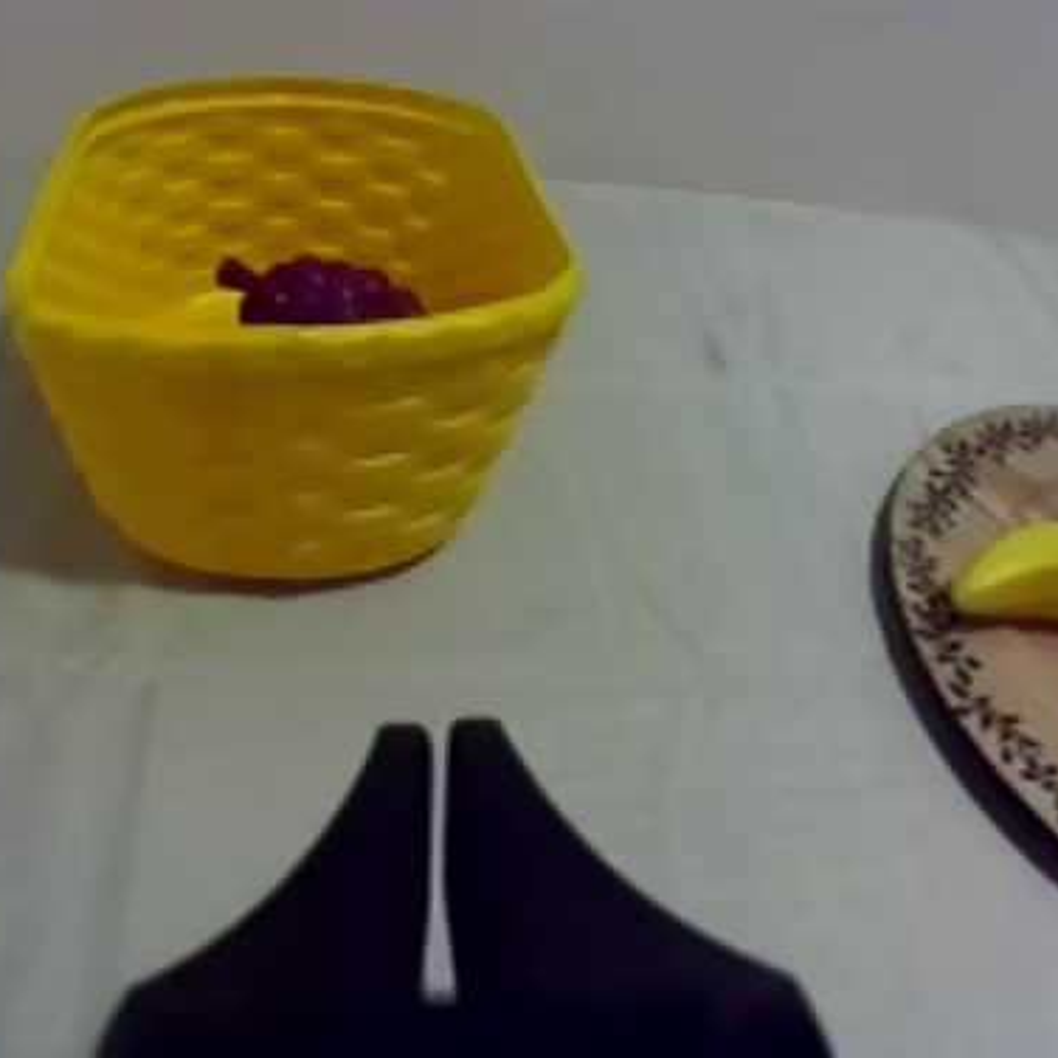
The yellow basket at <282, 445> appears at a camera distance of 0.34 m.
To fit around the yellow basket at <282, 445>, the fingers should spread 0.17 m.
